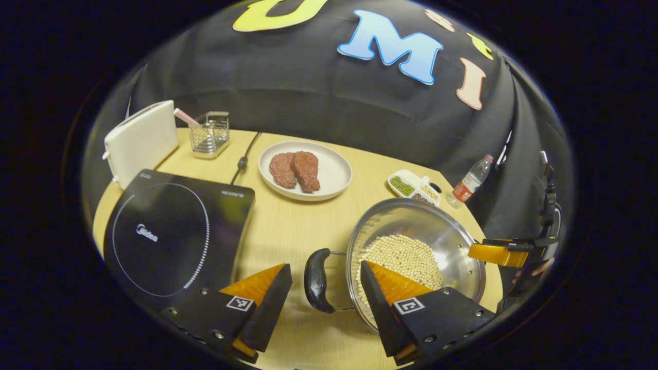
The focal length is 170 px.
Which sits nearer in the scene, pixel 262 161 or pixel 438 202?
pixel 262 161

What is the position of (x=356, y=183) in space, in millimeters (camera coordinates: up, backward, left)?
(13, -401, -71)

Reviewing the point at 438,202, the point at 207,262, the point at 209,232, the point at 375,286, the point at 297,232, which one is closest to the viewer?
the point at 375,286

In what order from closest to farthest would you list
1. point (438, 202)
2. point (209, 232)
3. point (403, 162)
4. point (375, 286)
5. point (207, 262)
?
point (375, 286) < point (207, 262) < point (209, 232) < point (438, 202) < point (403, 162)

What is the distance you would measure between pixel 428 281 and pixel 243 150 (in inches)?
21.16

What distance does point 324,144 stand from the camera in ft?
1.78

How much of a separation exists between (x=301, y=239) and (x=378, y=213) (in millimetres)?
126

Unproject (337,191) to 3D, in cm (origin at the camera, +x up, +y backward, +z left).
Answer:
(-0.8, -31.4, -1.9)

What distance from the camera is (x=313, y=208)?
30.1cm

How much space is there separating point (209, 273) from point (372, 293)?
0.16 meters

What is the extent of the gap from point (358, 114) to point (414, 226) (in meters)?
0.44

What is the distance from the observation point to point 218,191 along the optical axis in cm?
20.6

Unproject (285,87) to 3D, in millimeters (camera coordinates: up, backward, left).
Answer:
(362, -415, 135)

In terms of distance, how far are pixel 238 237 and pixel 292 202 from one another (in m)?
0.14

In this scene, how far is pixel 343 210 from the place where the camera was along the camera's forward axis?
0.32m

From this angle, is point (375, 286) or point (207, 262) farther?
point (207, 262)

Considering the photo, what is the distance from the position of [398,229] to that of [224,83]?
681 mm

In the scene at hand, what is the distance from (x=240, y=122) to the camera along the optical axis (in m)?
0.47

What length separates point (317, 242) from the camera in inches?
9.62

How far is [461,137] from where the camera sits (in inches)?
21.98

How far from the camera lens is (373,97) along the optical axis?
46.6 centimetres

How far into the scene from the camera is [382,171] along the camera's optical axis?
490 millimetres

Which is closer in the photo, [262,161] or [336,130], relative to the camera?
[262,161]
